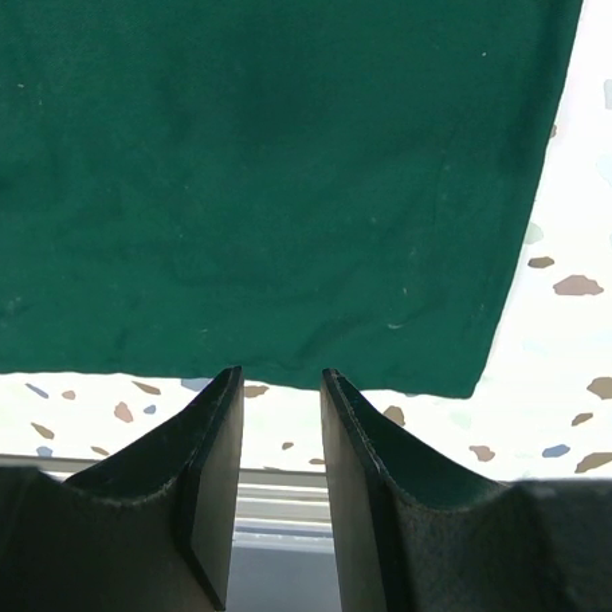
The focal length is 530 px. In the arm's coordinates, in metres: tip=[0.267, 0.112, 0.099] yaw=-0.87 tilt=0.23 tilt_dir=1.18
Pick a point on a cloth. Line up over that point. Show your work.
Cloth: pixel (187, 181)
Going straight down, the gripper lands at: (305, 226)
Offset right in the image ≈ -0.048 m
Offset up in the image ≈ 0.018 m
Image right, in the arm's axes = (cos(yaw), sin(yaw)) = (cos(-0.87), sin(-0.87)) = (0.645, -0.764)
Image up, in the arm's axes = (-sin(yaw), cos(yaw)) = (0.764, 0.645)
Move = offset right × image right + offset up × image up = -0.048 × (0.645, -0.764) + 0.018 × (0.764, 0.645) = (-0.017, 0.048) m
New position = tip + move = (0.267, 0.112) + (-0.017, 0.048) = (0.250, 0.160) m
Distance to move = √((-0.017)² + 0.048²) = 0.051 m
Lined up before moving (within 0.02 m)? 0.051 ≥ 0.02, so no
